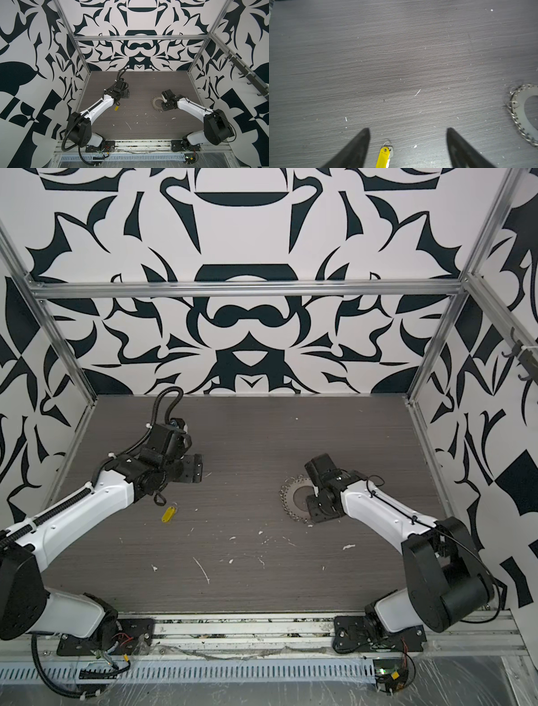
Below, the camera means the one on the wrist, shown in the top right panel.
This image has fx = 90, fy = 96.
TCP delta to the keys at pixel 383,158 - left: 51 mm, down: 149 mm and forward: 53 mm
